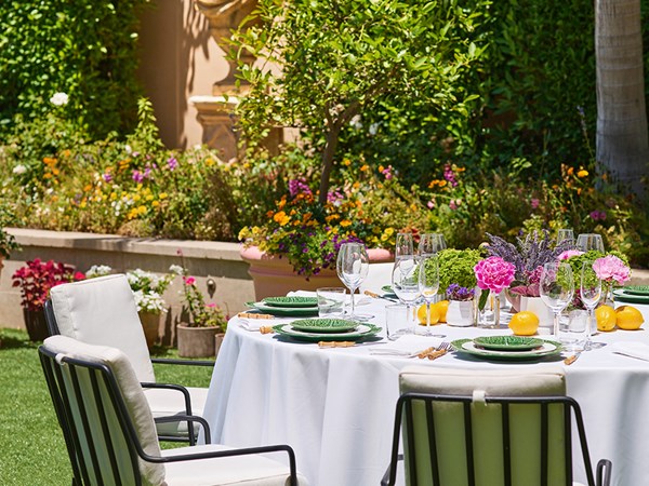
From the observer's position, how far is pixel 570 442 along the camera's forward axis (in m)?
3.15

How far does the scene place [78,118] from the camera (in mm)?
12000

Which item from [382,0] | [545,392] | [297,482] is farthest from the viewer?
[382,0]

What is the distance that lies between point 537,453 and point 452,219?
5.23 meters

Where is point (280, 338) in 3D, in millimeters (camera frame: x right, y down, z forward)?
(-158, 346, 4180)

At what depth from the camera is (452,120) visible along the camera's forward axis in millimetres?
9508

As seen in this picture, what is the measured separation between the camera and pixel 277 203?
8.57 metres

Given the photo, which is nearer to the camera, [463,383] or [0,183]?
[463,383]

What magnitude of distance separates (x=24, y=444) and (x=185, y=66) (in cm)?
676

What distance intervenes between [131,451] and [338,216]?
4.71 metres

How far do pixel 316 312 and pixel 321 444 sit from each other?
81cm

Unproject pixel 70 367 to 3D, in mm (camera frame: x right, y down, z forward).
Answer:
(-783, 385, 3568)

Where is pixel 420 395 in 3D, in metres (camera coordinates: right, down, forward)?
(0.25, 0.41, 3.08)

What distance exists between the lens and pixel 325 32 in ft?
25.5

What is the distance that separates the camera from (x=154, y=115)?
12375mm

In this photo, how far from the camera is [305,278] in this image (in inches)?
304

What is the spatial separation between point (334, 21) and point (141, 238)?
263cm

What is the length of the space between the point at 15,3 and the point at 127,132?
175 centimetres

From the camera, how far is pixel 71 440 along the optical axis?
151 inches

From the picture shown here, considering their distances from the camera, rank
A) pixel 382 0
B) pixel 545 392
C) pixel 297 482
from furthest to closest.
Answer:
pixel 382 0 > pixel 297 482 > pixel 545 392

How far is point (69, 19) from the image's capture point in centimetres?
1186

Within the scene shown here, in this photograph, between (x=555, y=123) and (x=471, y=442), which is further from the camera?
(x=555, y=123)

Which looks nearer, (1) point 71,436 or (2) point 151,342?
(1) point 71,436
